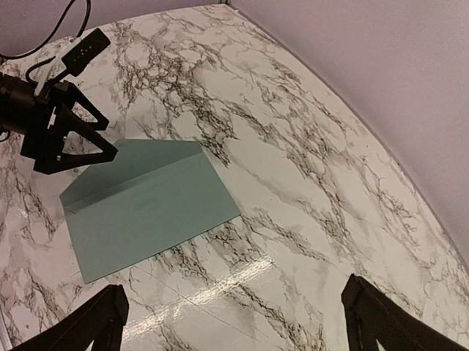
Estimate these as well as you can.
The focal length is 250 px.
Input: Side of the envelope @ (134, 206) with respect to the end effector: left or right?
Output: Confirmed: left.
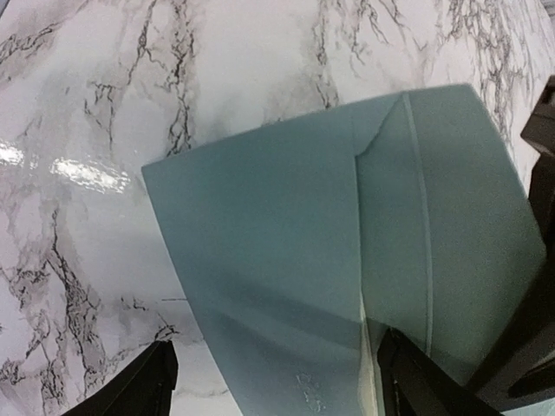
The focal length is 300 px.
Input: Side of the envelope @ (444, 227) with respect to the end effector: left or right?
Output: Confirmed: right.
